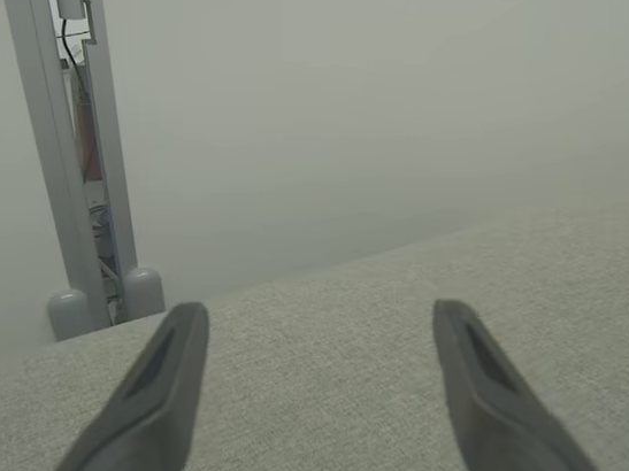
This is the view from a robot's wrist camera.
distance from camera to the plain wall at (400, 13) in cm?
62.9 cm.
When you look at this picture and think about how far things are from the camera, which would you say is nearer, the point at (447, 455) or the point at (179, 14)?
The point at (447, 455).
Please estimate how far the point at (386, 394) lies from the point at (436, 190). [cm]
53.9 cm.
